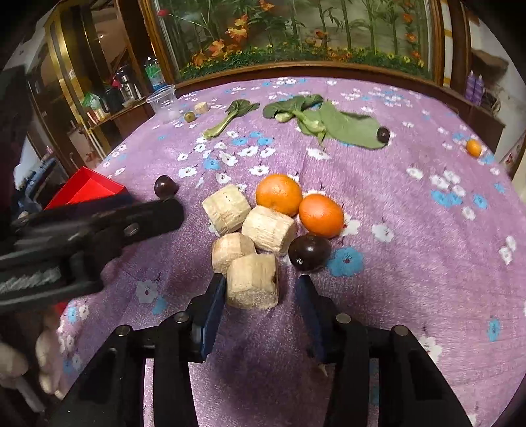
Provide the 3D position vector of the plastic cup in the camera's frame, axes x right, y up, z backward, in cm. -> (-22.4, 29.3, -36.7)
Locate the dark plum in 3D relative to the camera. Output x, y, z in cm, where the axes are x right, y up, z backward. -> (3.0, -1.5, -11.7)
